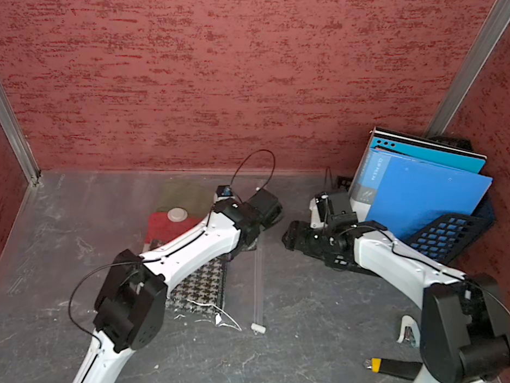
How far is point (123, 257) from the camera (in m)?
0.576
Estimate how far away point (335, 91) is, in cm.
103.8
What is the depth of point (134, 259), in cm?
57.4
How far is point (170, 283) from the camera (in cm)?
57.0
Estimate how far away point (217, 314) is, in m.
0.903
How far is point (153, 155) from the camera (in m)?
1.217
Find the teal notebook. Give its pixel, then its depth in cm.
(394, 143), 87.5 cm
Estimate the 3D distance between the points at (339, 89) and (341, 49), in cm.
10.9
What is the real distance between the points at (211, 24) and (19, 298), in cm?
79.9
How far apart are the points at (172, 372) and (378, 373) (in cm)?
44.3
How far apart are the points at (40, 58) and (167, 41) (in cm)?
32.3
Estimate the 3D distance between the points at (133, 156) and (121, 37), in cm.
37.8
